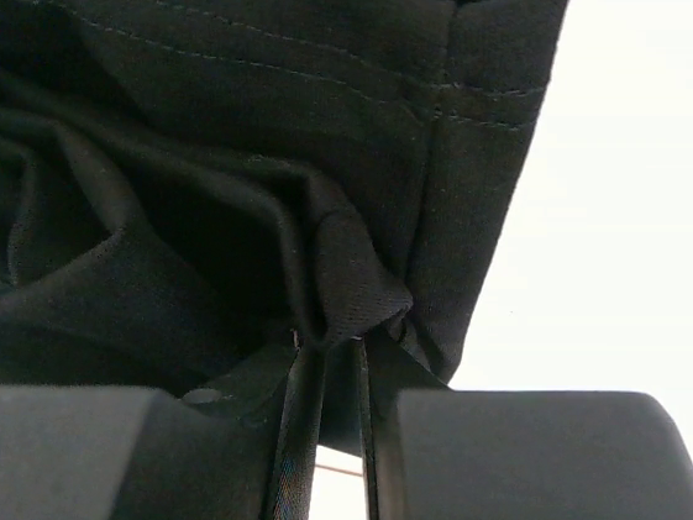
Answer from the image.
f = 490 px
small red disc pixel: Small red disc not visible
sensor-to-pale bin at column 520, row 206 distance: Pale bin not found
